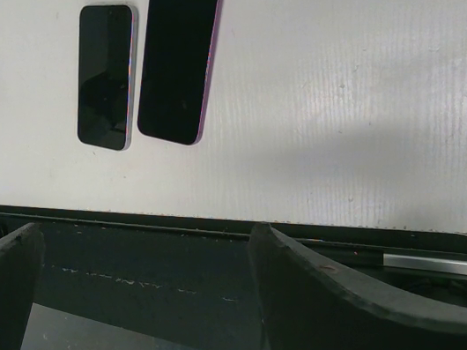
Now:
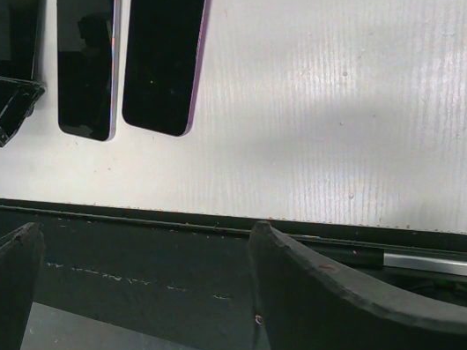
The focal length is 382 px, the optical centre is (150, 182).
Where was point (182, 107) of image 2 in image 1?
[193, 117]
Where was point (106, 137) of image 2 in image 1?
[122, 146]
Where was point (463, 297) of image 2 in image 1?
[459, 294]
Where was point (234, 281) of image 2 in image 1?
[242, 283]
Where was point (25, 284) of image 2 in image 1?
on the gripper
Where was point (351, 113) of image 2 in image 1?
[348, 122]
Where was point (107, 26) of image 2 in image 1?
[125, 45]
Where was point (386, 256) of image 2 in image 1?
[385, 256]
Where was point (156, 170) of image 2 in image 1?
[168, 177]
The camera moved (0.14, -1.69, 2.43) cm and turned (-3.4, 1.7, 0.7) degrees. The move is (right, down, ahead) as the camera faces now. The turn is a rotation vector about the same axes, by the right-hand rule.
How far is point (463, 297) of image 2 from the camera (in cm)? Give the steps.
Same point in image 1: (459, 294)
Lens distortion: small
With the camera's turn undone = (459, 294) rotated by (3.4, -1.7, -0.7) degrees = (437, 264)
Shift in y = 264 - 297 = -33 px
Pixels from centre = 264 - 182 = 82 px
Depth = (focal length × move down - pixels from centre × move ahead) / shift = (382 × (-1.69) - 82 × 2.43) / (-33) = (-645.58 - 199.26) / (-33) = -844.84 / (-33) = 25.6 cm
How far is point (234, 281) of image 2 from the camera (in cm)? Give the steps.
Same point in image 1: (242, 283)
Lens distortion: small
With the camera's turn undone = (242, 283) rotated by (3.4, -1.7, -0.7) degrees = (230, 257)
Shift in y = 257 - 281 = -24 px
Pixels from centre = 257 - 182 = 75 px
Depth = (focal length × move down - pixels from centre × move ahead) / shift = (382 × (-1.69) - 75 × 2.43) / (-24) = (-645.58 - 182.25) / (-24) = -827.83 / (-24) = 34.5 cm
